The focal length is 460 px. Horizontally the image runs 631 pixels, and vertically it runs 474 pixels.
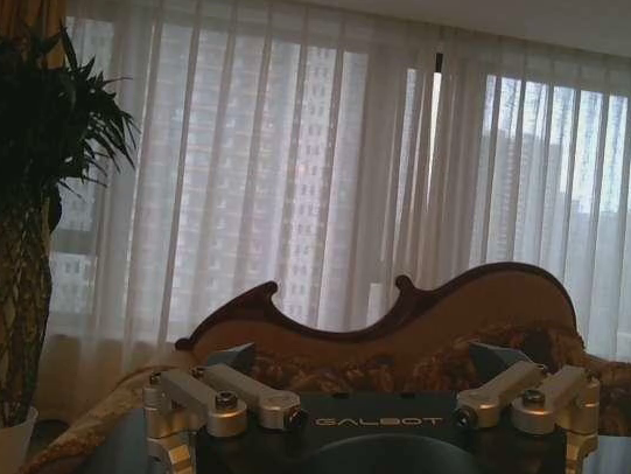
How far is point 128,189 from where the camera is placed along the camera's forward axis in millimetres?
2433

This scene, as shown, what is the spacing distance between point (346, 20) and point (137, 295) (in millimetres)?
1866

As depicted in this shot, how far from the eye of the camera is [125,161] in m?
2.396

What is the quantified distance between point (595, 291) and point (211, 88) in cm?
247.7

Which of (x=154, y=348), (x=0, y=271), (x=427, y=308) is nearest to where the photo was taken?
(x=0, y=271)

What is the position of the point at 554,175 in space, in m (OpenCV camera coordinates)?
(1.417, -0.365, 2.622)

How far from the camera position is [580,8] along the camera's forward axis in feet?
6.557

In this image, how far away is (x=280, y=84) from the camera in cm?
248.9

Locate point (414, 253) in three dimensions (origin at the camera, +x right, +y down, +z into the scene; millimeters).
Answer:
(561, 93, 2545)

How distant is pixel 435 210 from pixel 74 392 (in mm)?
2167

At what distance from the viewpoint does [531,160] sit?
2.621 m

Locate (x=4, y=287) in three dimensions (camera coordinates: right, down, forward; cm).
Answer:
(-110.0, 18.0, 165.8)

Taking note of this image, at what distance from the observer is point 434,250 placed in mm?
2558

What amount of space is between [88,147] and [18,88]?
16.52 inches

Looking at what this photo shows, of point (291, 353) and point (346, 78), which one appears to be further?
point (346, 78)

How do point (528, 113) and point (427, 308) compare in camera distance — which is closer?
point (427, 308)

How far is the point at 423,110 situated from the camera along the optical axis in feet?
8.451

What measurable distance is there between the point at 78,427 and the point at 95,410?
0.592 ft

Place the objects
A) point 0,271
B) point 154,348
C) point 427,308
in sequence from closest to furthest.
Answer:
1. point 0,271
2. point 427,308
3. point 154,348

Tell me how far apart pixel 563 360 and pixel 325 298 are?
125.9cm

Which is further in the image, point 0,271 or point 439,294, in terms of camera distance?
point 439,294

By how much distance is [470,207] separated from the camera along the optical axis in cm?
259.2

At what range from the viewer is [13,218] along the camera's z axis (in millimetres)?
1634
